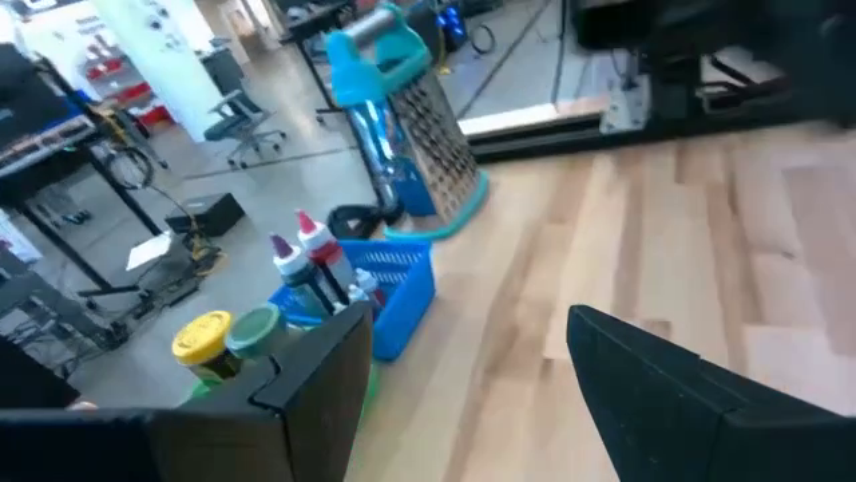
(1) Is the target, the yellow-lidded can, left or right of where the fingers are? Answer in a sentence.
Solution: That's left.
(2) How far ahead of your fingertips is the teal lid at (250, 328), counting only the way the gripper faces? Tell me briefly.
Solution: 17.8 centimeters or so.
(3) Looking down the gripper's axis, how far ahead of the tips is the yellow-lidded can? Tell me briefly.
Solution: 17.5 centimeters along the approach axis.
(4) Shift needed to aim at the teal lid at (250, 328), excluding any forward motion? Tell me briefly.
Solution: Roughly 14.3 centimeters to the left and 10.9 centimeters down.
